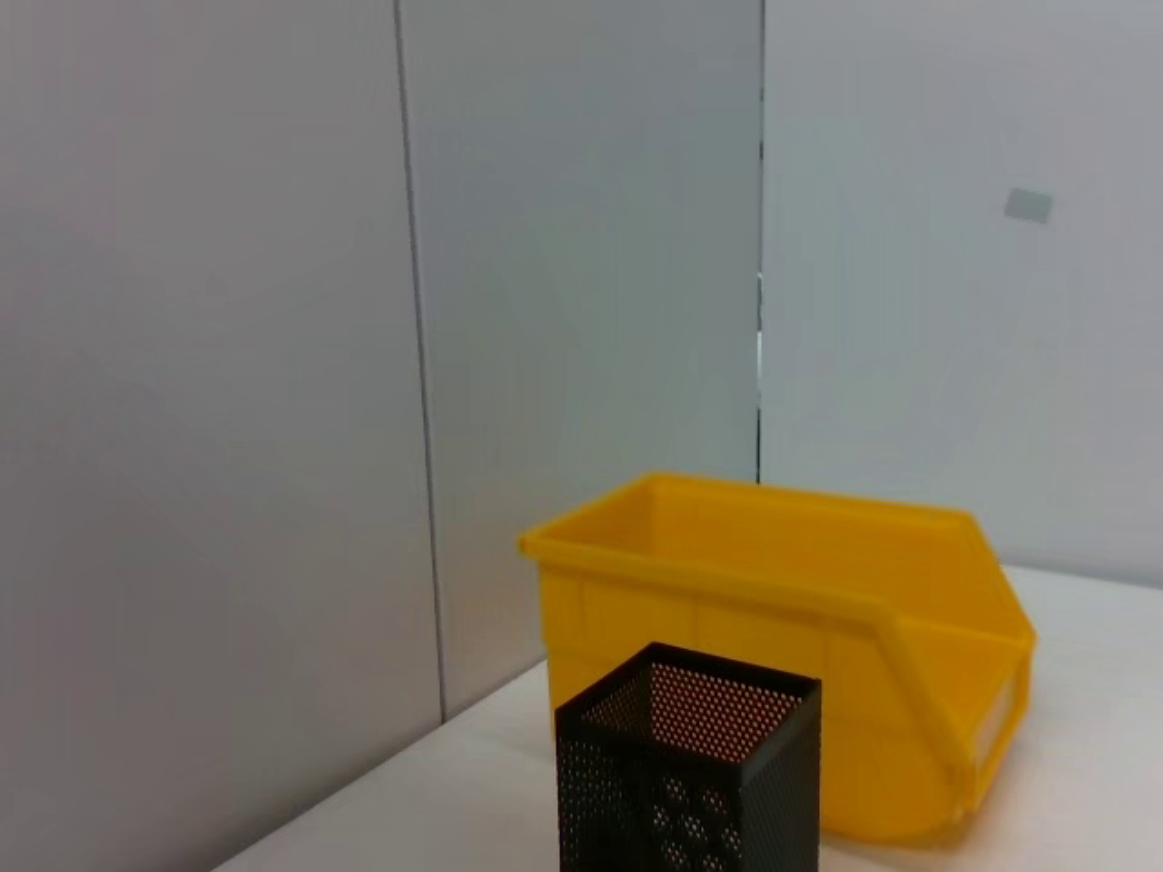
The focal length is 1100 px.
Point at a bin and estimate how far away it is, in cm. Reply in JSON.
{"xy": [894, 627], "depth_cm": 44.9}
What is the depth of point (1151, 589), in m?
0.786
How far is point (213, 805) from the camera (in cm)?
49.5
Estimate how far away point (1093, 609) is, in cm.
75.6
